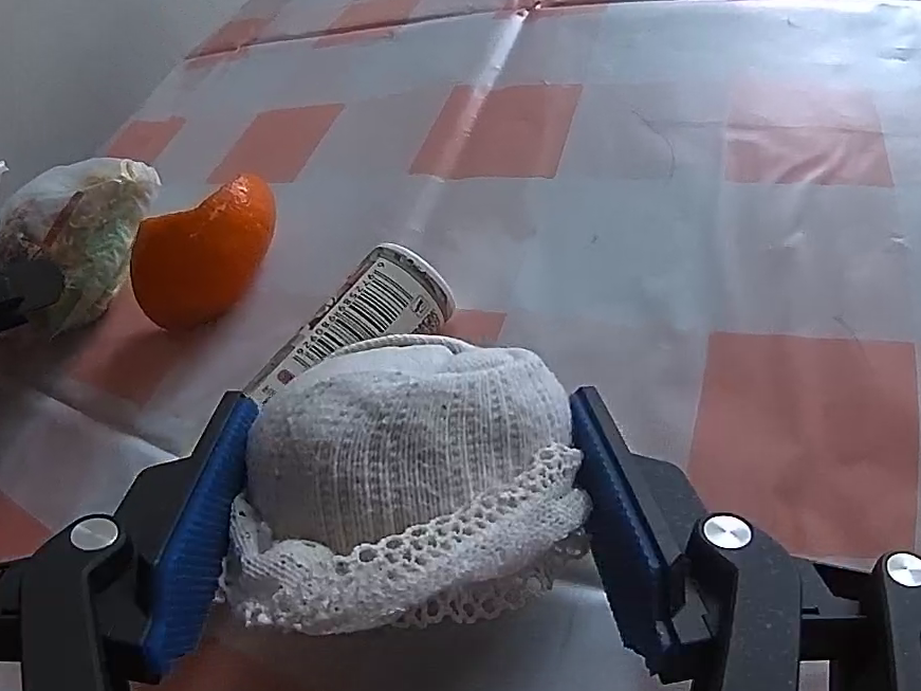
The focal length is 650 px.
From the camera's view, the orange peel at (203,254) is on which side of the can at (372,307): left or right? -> Left.
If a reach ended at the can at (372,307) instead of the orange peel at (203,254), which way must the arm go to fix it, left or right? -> Left.
